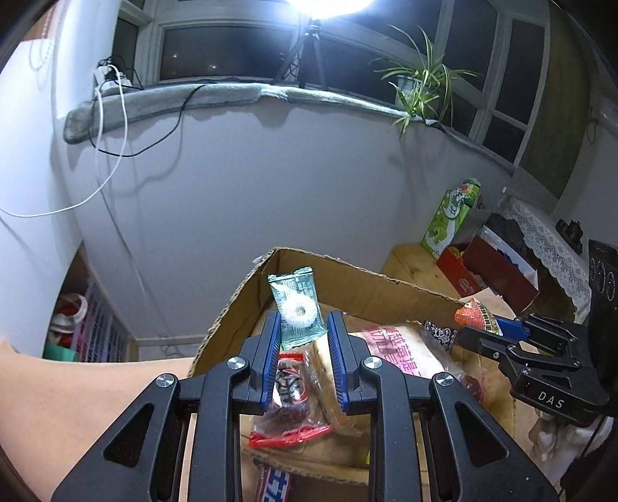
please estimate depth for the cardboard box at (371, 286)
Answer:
8.7 inches
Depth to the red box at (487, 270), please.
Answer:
23.9 inches
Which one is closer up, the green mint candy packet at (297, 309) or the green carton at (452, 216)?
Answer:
the green mint candy packet
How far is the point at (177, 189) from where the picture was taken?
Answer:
17.2 inches
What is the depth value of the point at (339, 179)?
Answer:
21.6 inches
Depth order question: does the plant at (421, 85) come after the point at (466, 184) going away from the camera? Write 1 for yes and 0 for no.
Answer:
0
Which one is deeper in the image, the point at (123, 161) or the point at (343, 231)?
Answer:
the point at (343, 231)
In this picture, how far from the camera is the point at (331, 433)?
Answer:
5.9 inches
